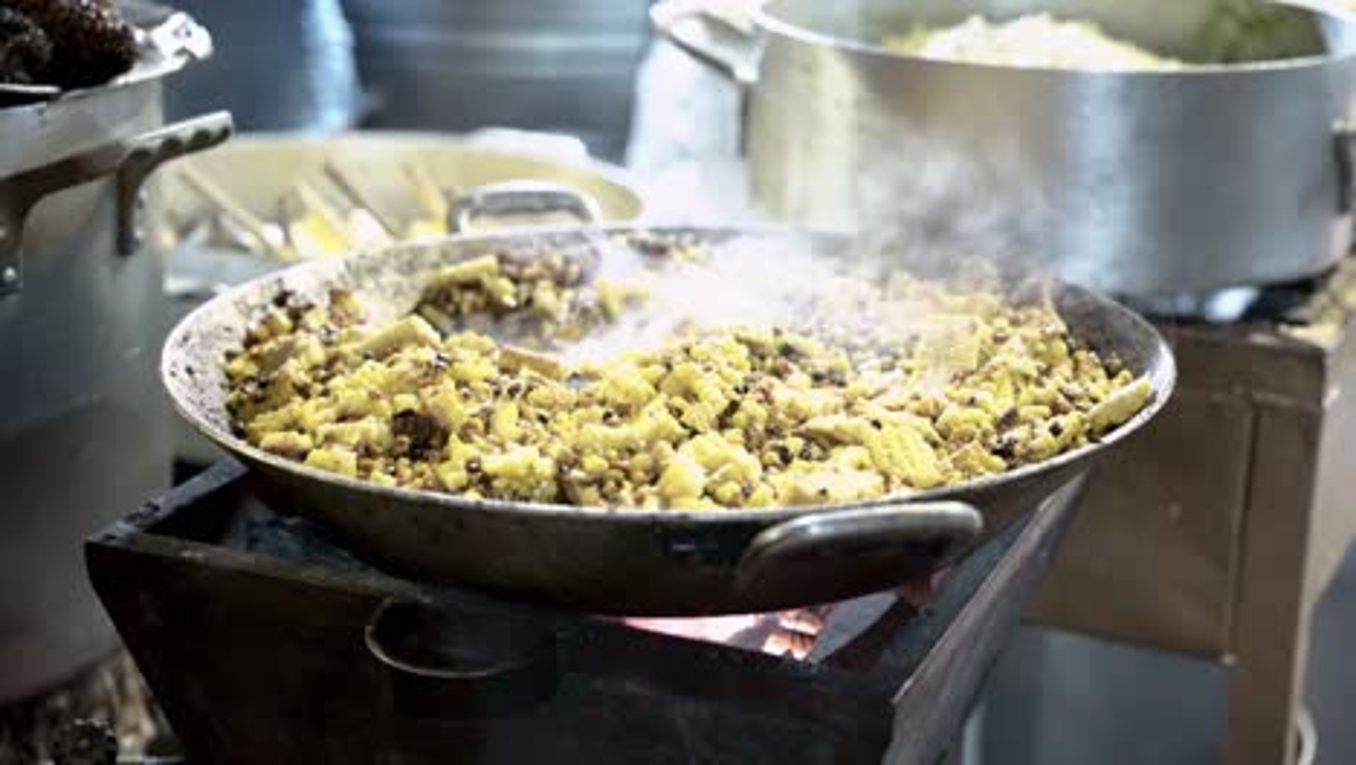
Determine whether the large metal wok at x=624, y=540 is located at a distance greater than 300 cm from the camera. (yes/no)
no

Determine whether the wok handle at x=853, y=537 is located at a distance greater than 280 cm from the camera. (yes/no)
no

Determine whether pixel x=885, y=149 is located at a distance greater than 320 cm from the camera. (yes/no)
no

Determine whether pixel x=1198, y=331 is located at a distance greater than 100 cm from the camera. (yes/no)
yes

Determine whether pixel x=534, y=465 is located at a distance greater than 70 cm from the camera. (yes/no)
yes

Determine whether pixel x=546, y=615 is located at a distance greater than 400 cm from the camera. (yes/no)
no

